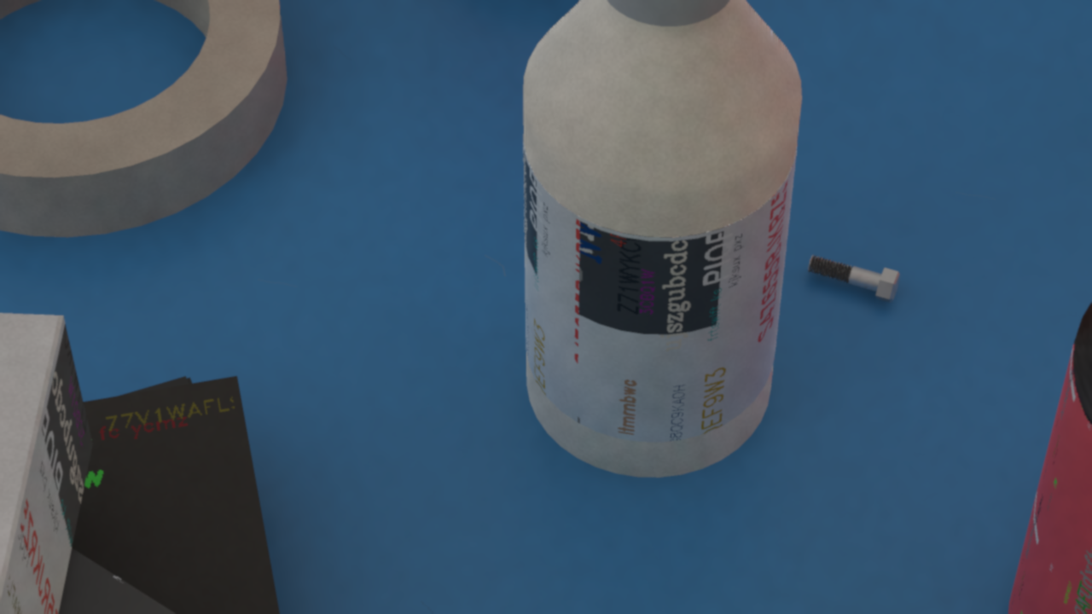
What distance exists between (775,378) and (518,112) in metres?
0.116

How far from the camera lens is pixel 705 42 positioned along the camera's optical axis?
0.562 m

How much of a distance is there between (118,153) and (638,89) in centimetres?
18.5

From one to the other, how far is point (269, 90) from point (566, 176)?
0.535 feet

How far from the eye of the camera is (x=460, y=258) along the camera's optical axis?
2.295 ft

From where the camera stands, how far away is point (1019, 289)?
692 mm

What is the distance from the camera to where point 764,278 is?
61.3 centimetres

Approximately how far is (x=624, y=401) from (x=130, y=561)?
12.4 centimetres

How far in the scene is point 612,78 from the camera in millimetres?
566

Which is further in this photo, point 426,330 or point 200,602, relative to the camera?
point 426,330

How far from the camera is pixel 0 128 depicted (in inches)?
27.45

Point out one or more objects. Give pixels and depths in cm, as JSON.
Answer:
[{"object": "bolt", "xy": [858, 276], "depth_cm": 68.8}]

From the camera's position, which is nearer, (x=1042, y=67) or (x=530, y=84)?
(x=530, y=84)

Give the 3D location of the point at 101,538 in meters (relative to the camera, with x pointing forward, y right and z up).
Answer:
(0.600, -0.102, -0.053)

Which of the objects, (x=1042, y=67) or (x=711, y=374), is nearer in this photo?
(x=711, y=374)

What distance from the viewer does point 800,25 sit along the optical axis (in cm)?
75.6

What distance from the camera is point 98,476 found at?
2.004 feet

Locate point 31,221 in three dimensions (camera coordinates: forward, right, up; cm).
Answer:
(70.0, -13.8, 2.3)
